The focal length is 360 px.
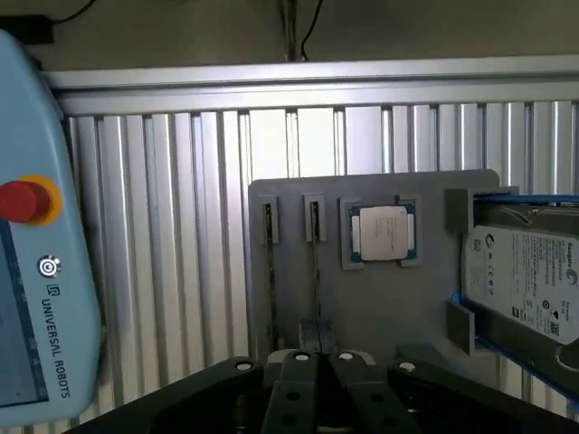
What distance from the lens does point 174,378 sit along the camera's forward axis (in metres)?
0.303

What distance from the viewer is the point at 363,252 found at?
0.281 meters

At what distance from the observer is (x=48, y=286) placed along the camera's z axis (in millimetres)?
261

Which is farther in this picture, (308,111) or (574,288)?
(308,111)

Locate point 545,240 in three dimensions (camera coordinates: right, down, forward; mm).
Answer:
(144, 11, 197)

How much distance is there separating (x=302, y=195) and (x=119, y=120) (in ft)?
0.531

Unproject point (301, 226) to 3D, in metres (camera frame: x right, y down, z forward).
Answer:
(0.010, 0.004, 0.292)

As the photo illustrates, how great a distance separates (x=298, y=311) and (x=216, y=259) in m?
0.081

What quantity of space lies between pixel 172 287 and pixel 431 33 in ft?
3.876

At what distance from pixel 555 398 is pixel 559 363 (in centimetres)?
16.4

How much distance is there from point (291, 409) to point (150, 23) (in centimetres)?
134.3

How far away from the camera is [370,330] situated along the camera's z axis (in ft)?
0.978

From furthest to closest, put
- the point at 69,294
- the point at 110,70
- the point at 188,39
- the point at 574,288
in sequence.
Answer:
the point at 188,39, the point at 110,70, the point at 69,294, the point at 574,288

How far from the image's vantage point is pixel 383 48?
1114 millimetres

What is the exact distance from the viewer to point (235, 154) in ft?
0.966

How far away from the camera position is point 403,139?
0.973 ft

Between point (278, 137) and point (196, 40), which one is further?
point (196, 40)

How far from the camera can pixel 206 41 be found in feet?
3.754

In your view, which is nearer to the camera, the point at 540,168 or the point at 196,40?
the point at 540,168

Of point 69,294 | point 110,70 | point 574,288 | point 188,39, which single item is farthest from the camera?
point 188,39

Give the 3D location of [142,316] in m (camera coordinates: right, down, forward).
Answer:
(-0.123, 0.080, 0.299)

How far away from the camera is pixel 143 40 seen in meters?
1.144

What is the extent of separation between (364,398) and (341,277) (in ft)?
0.700
